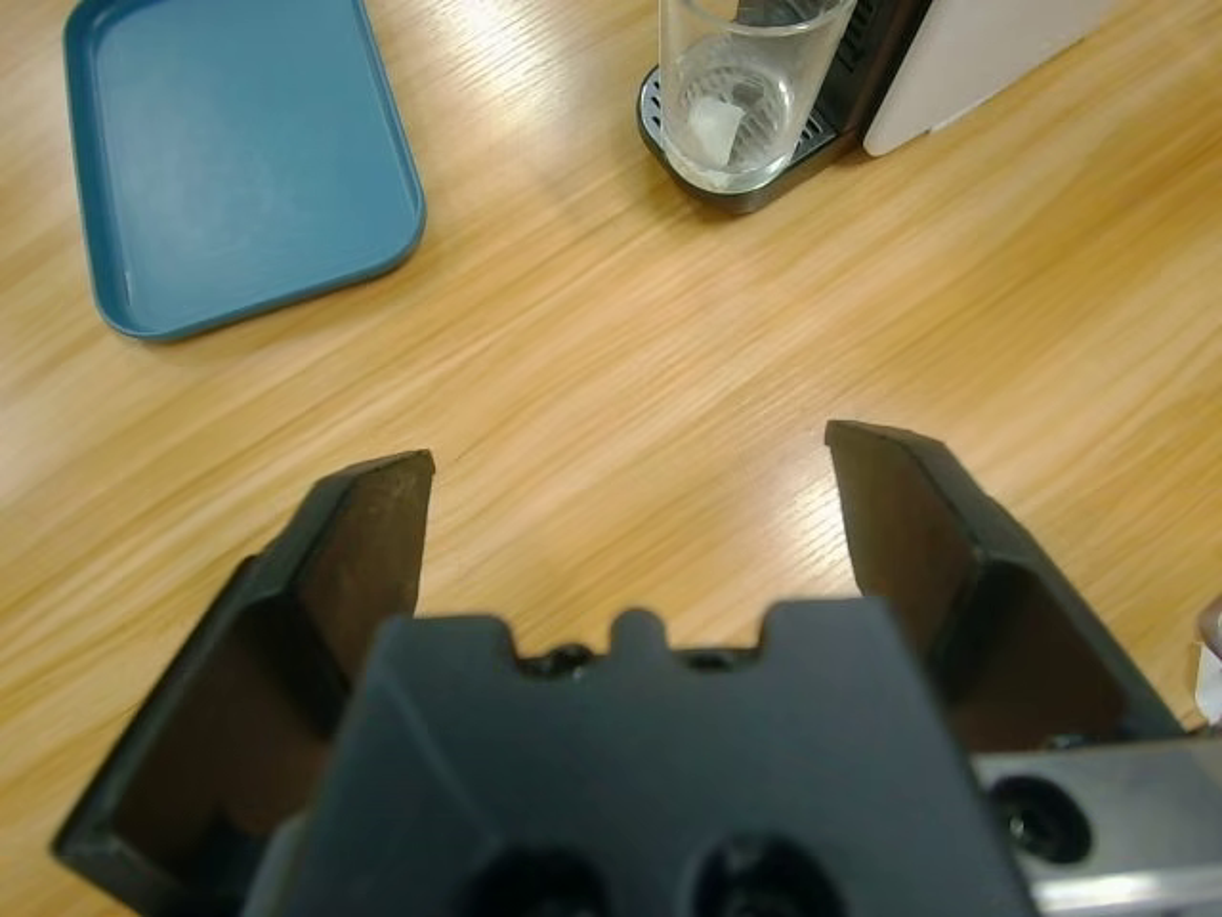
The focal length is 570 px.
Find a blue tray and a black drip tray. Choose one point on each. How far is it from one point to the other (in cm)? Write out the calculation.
Blue tray: at (239, 155), depth ≈ 29.8 cm
Black drip tray: at (669, 161), depth ≈ 27.2 cm
Gap across the image ≈ 22.7 cm
Depth gap = 29.8 - 27.2 = 2.6 cm
Total distance = sqrt(gap across the image^2 + depth gap^2) = sqrt(22.7^2 + 2.6^2) = 22.8 cm
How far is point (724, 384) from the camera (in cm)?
27.7
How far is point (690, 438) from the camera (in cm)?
27.3
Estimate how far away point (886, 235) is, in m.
0.290
